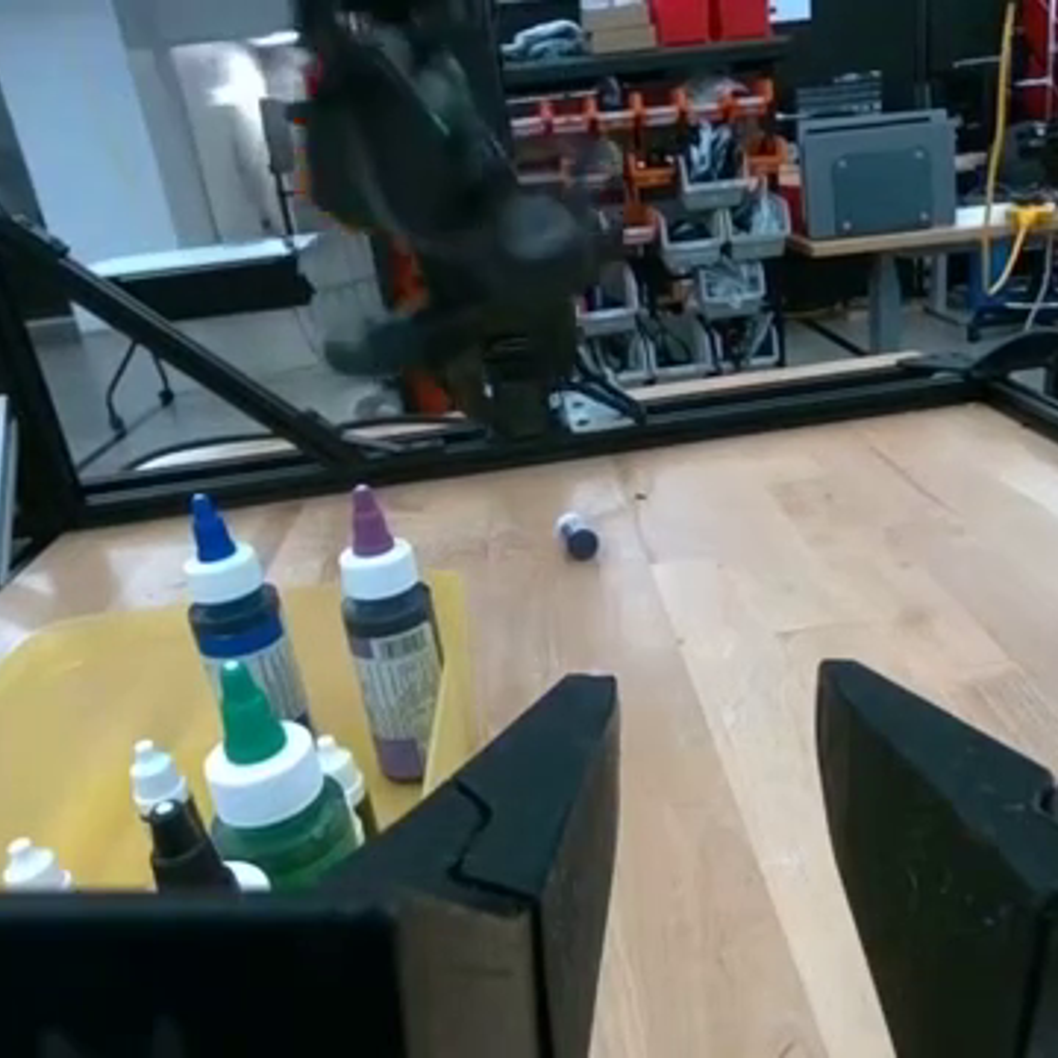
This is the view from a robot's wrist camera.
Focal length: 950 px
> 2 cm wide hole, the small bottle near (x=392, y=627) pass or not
Nope
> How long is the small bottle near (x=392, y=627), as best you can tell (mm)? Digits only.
120
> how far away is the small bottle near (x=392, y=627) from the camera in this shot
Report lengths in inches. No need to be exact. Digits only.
14
